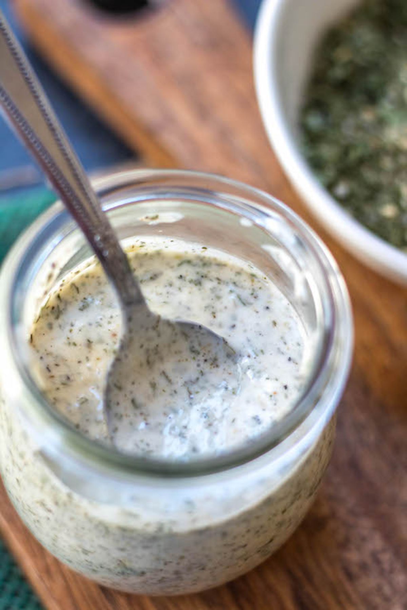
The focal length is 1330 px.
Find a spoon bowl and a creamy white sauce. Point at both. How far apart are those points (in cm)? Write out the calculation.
Spoon bowl: pixel (165, 378), depth ≈ 28.0 cm
Creamy white sauce: pixel (165, 385), depth ≈ 27.9 cm
Difference in the image plane ≈ 0.1 cm
Depth difference = 28.0 - 27.9 = 0.1 cm
Straight-line distance = √(difference in the image plane² + depth difference²) = √(0.1² + 0.1²) = 0.1 cm
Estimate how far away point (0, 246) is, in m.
0.370
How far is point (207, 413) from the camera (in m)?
0.275
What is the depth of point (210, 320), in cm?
29.2
